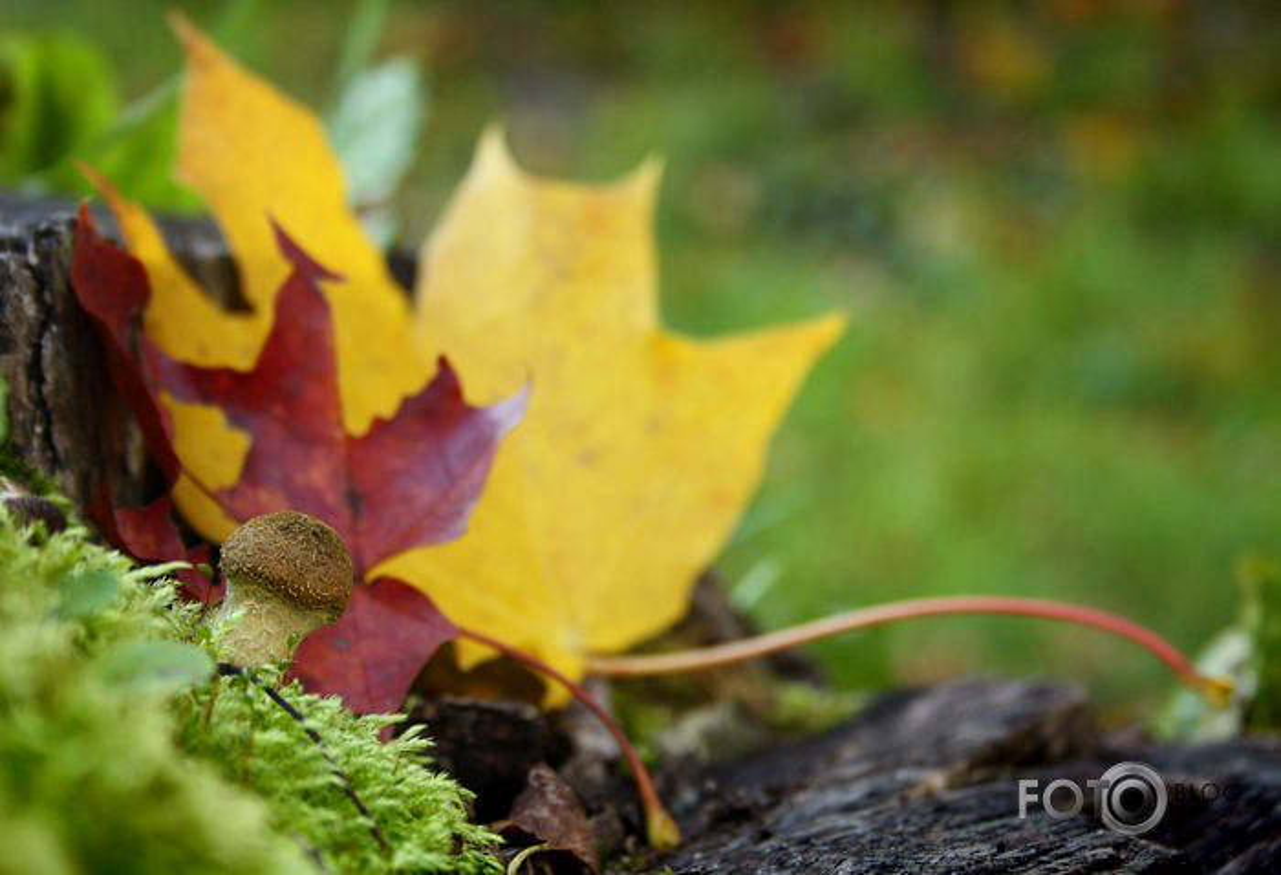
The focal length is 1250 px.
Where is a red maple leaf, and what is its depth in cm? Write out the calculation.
Position in the image: (319, 465)
Endpoints: (85, 213), (454, 630)
Span in pixels = √((454 - 85)² + (630 - 213)²) = 557 px
Real span ≈ 10.6 cm
Distance from the camera = focal length · real span / span in pixels = 1250 · 10.6 / 557 = 23.8 cm
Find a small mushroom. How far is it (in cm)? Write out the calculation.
Position in the image: (280, 584)
Endpoints: (236, 663), (315, 518)
Span in pixels = √((315 - 236)² + (663 - 518)²) = 165 px
Real span ≈ 2.6 cm
Distance from the camera = focal length · real span / span in pixels = 1250 · 2.6 / 165 = 19.7 cm
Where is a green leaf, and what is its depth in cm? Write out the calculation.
Position in the image: (379, 129)
Endpoints: (359, 205), (396, 57)
Span in pixels = √((396 - 359)² + (205 - 57)²) = 153 px
Real span ≈ 4.6 cm
Distance from the camera = focal length · real span / span in pixels = 1250 · 4.6 / 153 = 37.6 cm
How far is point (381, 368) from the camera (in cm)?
27.8
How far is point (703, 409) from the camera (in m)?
0.299
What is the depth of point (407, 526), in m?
0.231
